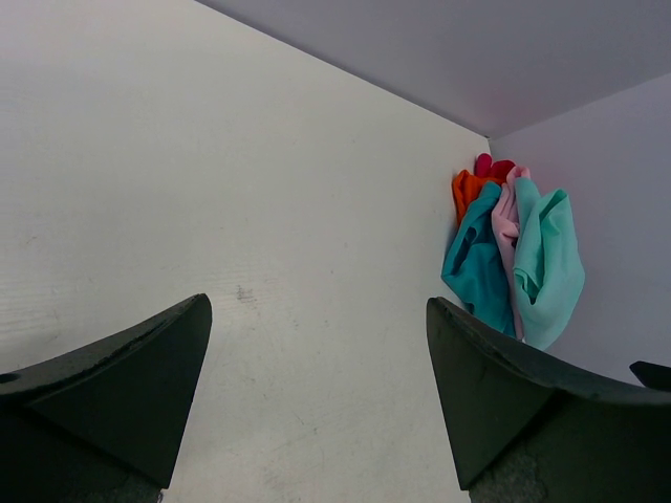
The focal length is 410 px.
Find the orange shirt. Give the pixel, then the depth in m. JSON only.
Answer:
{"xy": [464, 194], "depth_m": 0.647}

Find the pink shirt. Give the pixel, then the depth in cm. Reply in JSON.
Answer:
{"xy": [506, 220], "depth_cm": 57.3}

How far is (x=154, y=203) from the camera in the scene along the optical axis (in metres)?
0.29

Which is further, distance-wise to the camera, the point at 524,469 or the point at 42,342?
the point at 42,342

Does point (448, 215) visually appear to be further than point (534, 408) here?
Yes

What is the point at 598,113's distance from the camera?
0.73 metres

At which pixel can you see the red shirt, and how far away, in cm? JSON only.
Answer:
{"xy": [493, 166], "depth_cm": 71.9}

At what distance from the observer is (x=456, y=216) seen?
2.116 ft

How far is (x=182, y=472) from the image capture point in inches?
10.64

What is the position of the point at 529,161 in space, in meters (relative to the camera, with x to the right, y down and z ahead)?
(0.388, -0.186, 0.809)

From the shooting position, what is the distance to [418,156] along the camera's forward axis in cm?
59.2

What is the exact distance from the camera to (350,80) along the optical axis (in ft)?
1.65

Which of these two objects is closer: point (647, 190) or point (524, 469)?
point (524, 469)

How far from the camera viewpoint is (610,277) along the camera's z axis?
2.381 ft

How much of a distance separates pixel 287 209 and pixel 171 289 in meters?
0.14

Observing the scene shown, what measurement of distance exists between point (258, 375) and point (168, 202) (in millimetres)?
150

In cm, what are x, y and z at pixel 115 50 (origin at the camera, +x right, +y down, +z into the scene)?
(-15.6, -14.7, 29.2)

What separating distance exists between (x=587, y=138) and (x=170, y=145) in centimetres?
73.7

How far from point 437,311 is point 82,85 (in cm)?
27.6

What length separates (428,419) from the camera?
485 millimetres
